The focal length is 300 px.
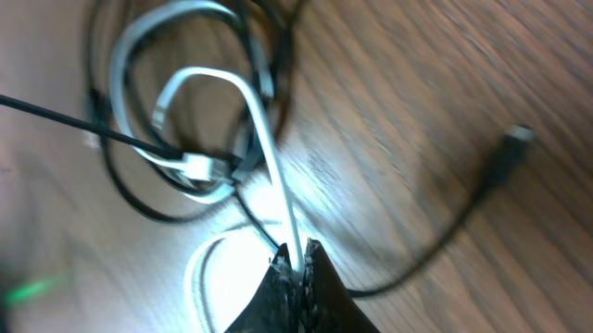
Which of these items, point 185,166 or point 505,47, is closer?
point 505,47

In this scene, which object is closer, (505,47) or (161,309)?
(505,47)

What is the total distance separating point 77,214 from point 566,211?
32.3cm

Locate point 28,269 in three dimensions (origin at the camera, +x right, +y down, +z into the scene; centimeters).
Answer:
(-25.6, 10.1, 28.7)

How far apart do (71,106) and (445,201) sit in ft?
0.927

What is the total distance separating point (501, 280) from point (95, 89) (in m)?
0.289

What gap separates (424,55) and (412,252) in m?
0.095

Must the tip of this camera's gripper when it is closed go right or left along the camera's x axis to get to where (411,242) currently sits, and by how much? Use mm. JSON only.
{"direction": "right", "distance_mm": 59}

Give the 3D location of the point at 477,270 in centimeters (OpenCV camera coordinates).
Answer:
(8.5, 4.9, 13.7)

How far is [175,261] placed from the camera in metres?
0.210

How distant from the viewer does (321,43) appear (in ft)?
0.526

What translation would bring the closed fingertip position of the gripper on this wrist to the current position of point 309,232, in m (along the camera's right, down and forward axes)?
(0.009, 0.003, 0.074)

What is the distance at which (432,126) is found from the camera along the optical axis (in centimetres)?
14.1

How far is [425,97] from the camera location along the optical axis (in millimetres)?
142

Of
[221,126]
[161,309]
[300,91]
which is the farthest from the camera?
[161,309]

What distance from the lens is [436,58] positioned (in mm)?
139

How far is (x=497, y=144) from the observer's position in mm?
132

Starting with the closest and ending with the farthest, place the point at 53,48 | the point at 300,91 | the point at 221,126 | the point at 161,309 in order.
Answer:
1. the point at 300,91
2. the point at 221,126
3. the point at 161,309
4. the point at 53,48

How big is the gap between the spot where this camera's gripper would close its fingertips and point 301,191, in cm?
7.8

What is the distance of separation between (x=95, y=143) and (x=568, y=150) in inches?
11.52

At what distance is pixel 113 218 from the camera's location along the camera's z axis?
0.765ft

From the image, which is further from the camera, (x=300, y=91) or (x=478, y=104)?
(x=300, y=91)

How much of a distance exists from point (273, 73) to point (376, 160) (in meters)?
0.076

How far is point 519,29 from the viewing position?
0.414 feet

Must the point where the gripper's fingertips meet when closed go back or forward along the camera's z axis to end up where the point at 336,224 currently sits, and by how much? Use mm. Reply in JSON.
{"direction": "forward", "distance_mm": 68}

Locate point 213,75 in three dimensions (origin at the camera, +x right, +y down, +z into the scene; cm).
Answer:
(-5.0, -5.6, 18.8)

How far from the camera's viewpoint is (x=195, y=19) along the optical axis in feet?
0.629
